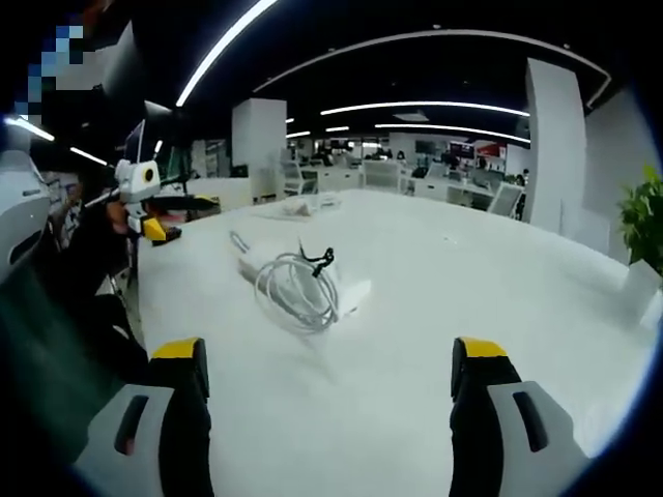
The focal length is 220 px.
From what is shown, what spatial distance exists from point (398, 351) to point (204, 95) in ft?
17.580

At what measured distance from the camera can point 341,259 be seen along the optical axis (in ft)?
1.304

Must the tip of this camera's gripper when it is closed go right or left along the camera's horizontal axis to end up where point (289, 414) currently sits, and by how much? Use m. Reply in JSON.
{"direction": "left", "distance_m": 0.044}

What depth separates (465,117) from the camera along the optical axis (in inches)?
151.39

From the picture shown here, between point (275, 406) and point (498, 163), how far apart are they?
19.683 ft

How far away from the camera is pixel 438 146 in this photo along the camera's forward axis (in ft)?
14.425

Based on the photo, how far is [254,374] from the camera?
0.562 feet

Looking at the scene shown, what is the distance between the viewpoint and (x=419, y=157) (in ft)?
15.463

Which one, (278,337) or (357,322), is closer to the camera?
(278,337)

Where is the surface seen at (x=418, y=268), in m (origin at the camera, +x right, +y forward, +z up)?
(0.152, 0.361, -0.038)

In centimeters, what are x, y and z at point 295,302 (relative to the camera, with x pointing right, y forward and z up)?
(-4.4, 26.2, -6.9)

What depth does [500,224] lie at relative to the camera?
2.142 feet

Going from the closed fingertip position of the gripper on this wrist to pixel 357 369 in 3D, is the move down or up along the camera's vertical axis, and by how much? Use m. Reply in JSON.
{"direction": "down", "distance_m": 0.059}

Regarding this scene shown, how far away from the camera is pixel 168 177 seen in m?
1.230

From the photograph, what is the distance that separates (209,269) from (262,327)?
0.642 feet

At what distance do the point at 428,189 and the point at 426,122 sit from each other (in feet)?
11.243

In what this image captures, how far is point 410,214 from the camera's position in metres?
0.713

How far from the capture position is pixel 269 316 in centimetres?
25.2

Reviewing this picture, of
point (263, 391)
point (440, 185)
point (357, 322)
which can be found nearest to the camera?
point (263, 391)

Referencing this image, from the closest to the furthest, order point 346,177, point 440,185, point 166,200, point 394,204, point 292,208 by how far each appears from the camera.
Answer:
point 166,200
point 292,208
point 394,204
point 440,185
point 346,177

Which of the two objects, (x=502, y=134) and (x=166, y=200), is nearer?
(x=166, y=200)

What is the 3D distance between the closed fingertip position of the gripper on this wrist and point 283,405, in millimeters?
92

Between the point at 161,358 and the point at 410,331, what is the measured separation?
9.16 inches

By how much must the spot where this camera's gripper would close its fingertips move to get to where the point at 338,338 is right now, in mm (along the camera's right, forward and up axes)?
(-4, 93, -42)

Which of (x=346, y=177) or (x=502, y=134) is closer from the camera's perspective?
(x=346, y=177)

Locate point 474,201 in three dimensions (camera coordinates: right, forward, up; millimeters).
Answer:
(1743, 2210, 551)

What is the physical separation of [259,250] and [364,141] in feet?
18.382
